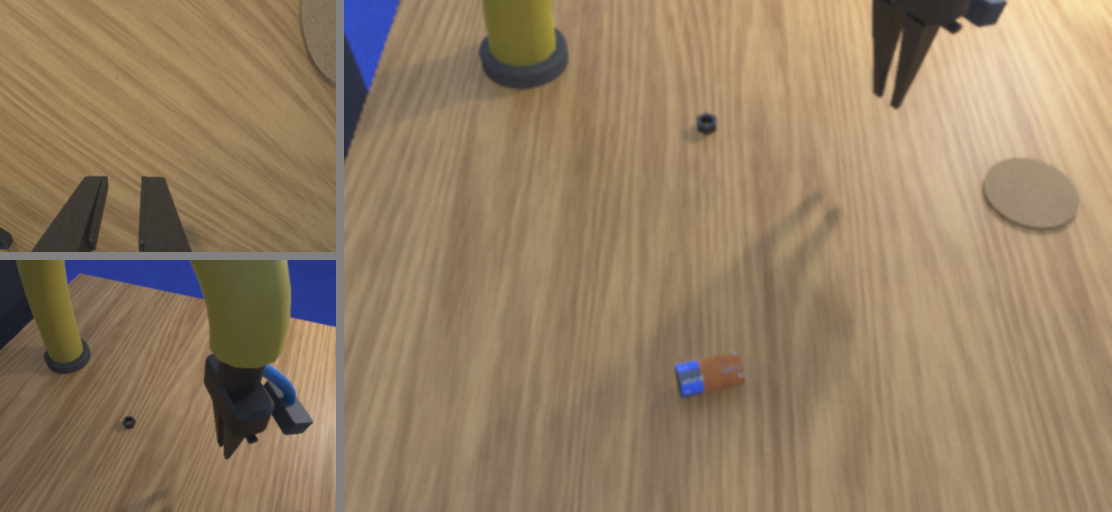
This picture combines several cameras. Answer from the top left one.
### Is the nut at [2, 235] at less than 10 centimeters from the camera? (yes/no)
no

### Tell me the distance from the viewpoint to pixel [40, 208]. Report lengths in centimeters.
It's roughly 17.4 centimeters from the lens.

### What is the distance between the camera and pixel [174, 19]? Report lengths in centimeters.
Its depth is about 12.4 centimeters.

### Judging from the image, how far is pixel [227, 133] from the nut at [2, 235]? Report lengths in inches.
approx 7.8 inches

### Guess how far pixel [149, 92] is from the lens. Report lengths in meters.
Estimated at 0.140 meters.

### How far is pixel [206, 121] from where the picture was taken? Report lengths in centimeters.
Its depth is about 15.0 centimeters.

